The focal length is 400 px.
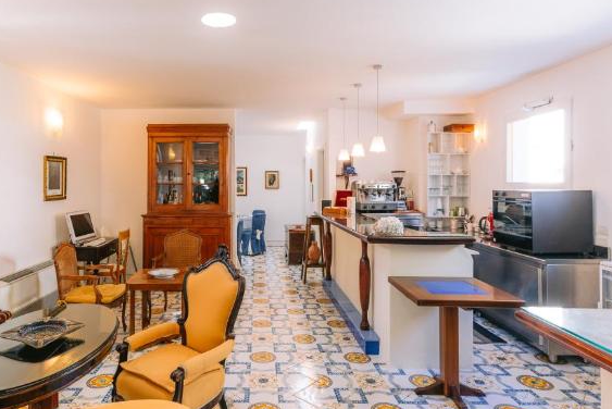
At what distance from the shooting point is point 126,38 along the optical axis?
2.90 metres

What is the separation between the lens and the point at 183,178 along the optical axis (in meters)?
5.29

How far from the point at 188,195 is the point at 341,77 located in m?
2.50

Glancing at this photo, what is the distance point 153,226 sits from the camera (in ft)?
17.3

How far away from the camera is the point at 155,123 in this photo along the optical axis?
5612 mm

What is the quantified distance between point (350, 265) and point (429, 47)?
2282 millimetres

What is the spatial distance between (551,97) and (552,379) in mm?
2742

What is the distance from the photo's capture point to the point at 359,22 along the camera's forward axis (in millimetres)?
2885

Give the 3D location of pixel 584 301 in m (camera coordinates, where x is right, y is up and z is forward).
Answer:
(2.31, -0.82, 3.79)

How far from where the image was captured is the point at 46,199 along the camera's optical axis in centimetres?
418

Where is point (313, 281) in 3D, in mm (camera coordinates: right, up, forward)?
(42, -1140, 6100)

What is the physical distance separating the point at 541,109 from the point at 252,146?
20.8 ft

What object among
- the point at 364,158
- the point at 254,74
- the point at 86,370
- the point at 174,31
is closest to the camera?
the point at 86,370

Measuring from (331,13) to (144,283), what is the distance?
271cm

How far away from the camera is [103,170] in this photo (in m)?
5.59

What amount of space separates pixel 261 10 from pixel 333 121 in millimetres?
3891

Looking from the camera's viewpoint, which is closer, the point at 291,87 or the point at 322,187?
the point at 291,87

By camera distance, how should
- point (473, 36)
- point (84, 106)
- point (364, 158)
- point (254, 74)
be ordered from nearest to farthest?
point (473, 36), point (254, 74), point (84, 106), point (364, 158)

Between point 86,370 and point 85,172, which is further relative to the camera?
point 85,172

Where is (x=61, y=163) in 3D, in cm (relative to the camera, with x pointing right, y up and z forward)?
(-300, 50, 448)

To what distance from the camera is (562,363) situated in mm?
3593

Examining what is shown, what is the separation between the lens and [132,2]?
7.65 ft

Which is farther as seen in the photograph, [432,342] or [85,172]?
[85,172]
